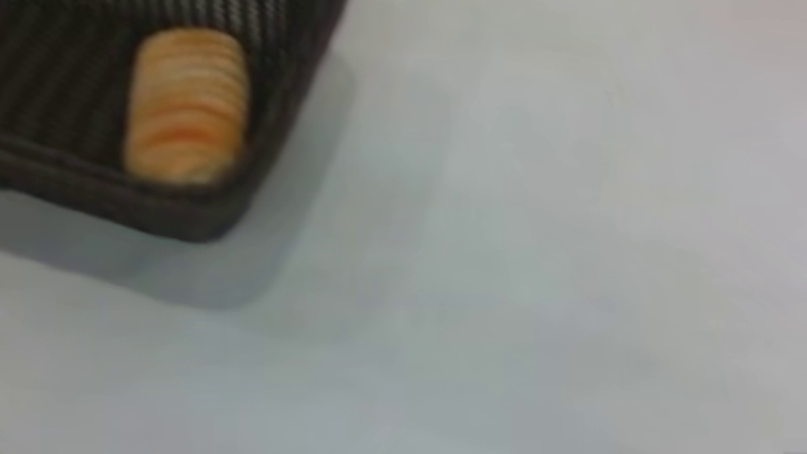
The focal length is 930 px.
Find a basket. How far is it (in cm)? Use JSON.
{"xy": [309, 16], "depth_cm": 50.4}
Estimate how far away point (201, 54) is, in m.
0.50
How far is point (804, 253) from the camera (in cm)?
52.0
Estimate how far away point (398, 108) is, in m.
0.57
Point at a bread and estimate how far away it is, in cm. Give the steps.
Pixel: (189, 103)
Opposite edges: (128, 100), (247, 112)
Size in pixels = sqrt((247 - 128)^2 + (112 - 100)^2) = 120 px
True size ≈ 6.5 cm
Depth = focal length * true size / size in pixels = 930 * 6.5 / 120 = 50.4 cm
